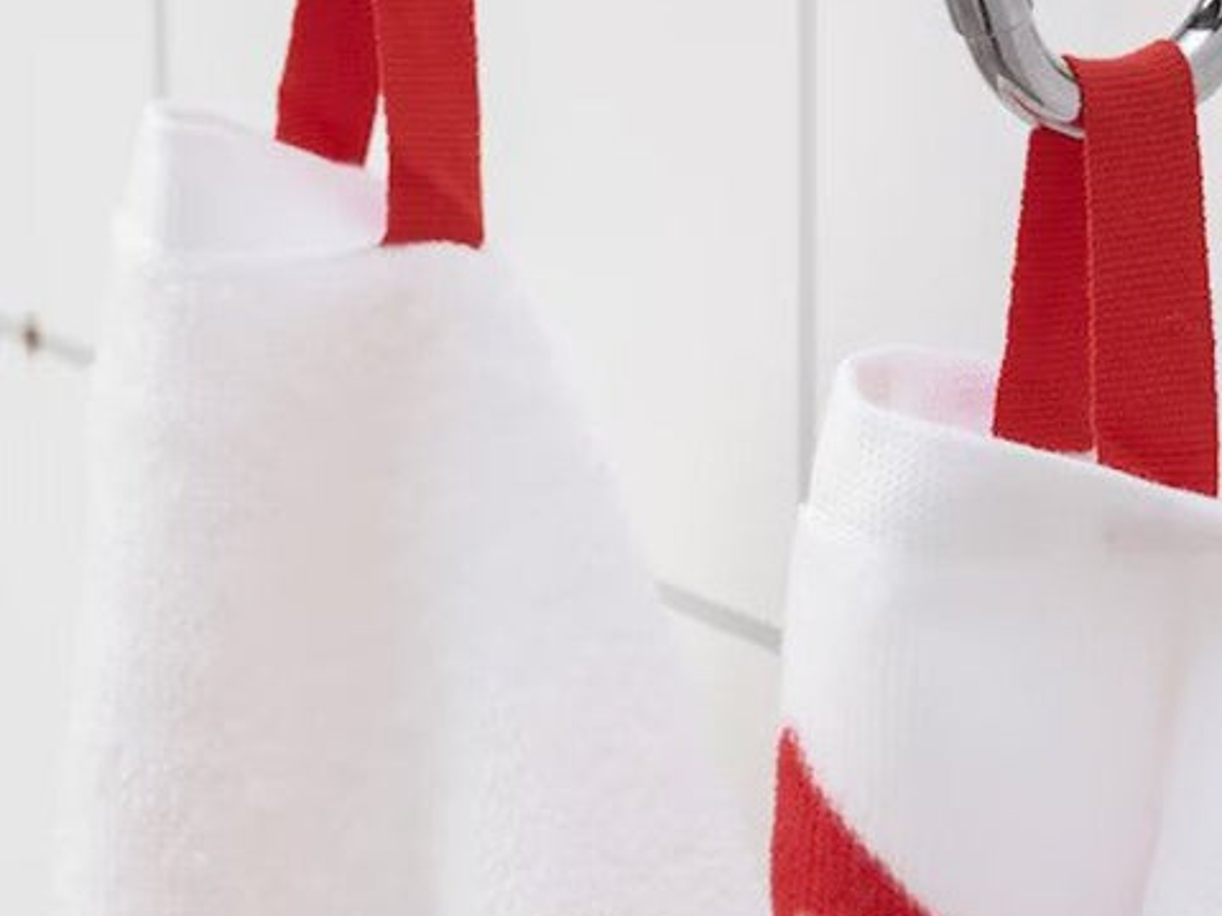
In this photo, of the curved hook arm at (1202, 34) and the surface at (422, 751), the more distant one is the surface at (422, 751).
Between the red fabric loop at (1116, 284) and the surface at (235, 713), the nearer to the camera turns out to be the red fabric loop at (1116, 284).
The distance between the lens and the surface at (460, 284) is 78.6 cm.
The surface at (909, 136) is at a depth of 82.8 cm.
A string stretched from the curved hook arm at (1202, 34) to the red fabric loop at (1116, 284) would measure 3.7 cm.
